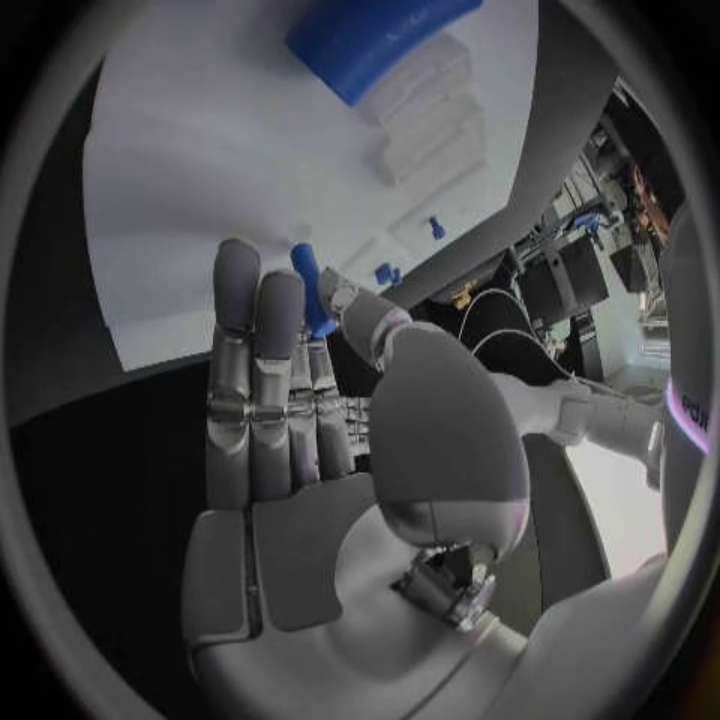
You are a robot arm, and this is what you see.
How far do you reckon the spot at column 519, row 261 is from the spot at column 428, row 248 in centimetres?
101.3 centimeters

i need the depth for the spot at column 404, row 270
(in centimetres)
32.0 centimeters

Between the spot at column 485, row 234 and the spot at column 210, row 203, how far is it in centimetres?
43.9 centimeters

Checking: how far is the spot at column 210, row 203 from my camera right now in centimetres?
7.5 centimeters

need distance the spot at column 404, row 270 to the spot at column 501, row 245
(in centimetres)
37.8 centimeters

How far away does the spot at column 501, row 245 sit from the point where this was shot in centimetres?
44.3 centimeters

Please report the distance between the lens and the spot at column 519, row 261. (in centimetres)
83.4 centimeters

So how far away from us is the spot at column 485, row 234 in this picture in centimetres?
32.4 centimeters

